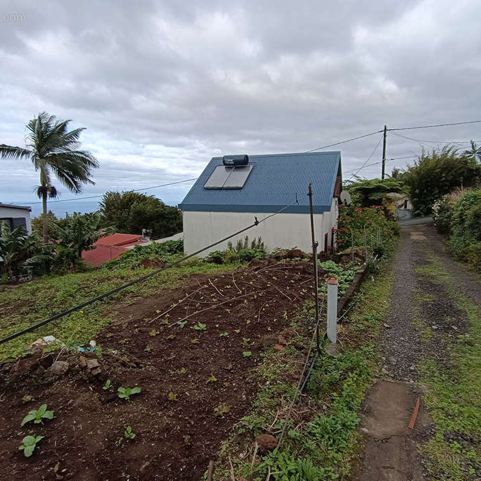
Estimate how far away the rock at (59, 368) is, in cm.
310.2
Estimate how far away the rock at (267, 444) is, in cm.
235.7
